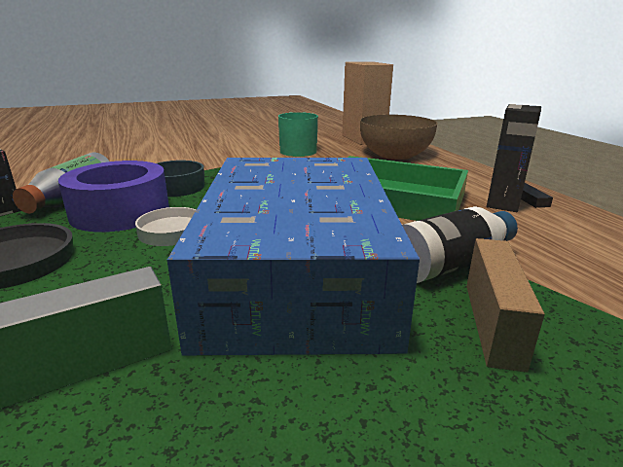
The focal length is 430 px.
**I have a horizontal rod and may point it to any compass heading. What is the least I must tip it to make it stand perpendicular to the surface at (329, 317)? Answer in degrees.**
0°

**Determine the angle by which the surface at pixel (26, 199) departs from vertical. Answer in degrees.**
0°

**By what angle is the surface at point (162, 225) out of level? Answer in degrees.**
0°

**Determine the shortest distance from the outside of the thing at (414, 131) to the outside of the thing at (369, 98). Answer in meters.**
0.023 m

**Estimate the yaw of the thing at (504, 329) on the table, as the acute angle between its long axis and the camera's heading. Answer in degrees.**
11°

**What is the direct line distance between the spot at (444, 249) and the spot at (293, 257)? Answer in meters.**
0.152 m

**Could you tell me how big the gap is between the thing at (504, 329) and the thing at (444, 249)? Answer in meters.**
0.009 m

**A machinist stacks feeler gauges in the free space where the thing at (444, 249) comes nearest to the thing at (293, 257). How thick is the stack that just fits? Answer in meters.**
0.009 m

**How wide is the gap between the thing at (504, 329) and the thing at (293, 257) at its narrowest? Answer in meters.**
0.051 m

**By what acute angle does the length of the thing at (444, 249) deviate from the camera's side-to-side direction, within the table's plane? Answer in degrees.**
29°

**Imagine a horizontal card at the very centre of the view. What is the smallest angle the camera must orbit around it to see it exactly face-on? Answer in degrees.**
65°

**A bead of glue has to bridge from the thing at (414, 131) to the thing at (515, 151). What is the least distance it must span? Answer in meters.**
0.162 m

